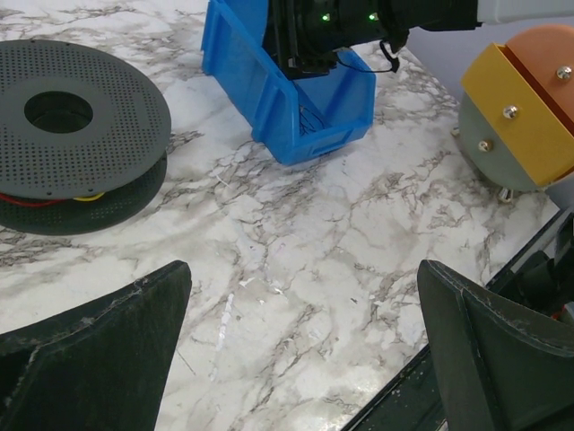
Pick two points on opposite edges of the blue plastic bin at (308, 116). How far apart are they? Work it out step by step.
Physical span ≈ 25.0 cm
Opposite edges: (205, 34), (356, 138)
Span in pixels = √((356 − 205)² + (138 − 34)²) = 183 px
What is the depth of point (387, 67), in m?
0.78
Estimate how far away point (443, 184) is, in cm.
64.4
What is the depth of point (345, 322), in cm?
44.0
